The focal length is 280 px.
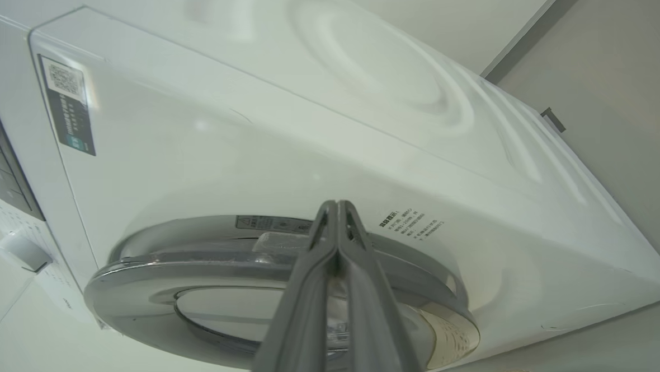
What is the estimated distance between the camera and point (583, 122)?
524 mm

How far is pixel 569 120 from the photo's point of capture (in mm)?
550

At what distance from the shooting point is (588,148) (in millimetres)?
497

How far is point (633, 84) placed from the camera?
47.1cm
